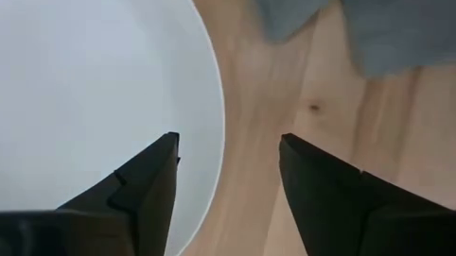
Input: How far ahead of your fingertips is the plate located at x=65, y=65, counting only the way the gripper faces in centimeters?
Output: 12.9 cm
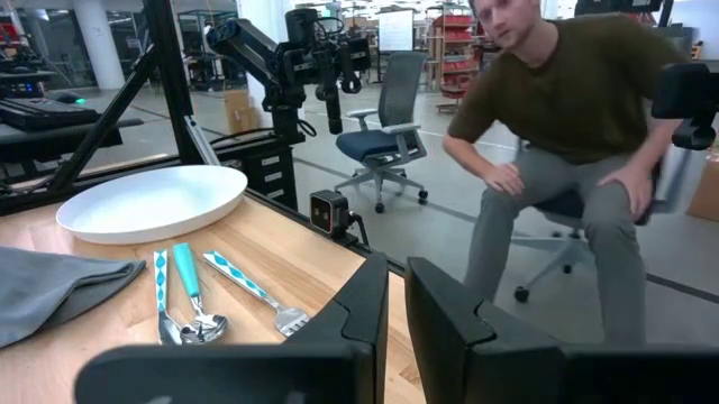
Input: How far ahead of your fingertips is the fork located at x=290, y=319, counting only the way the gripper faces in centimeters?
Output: 17.6 cm
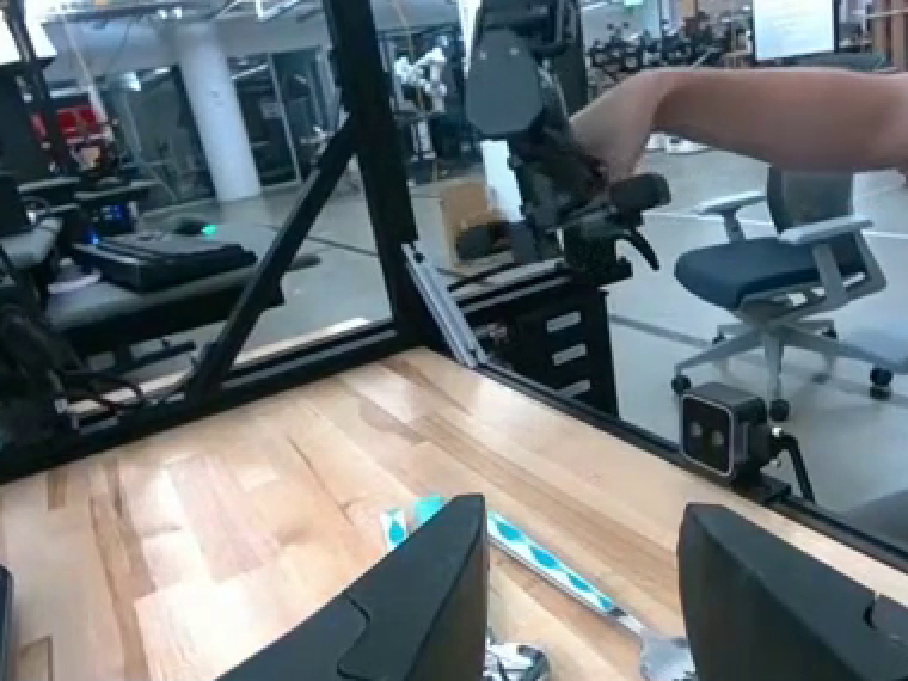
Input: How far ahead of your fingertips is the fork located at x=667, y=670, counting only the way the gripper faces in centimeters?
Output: 17.1 cm
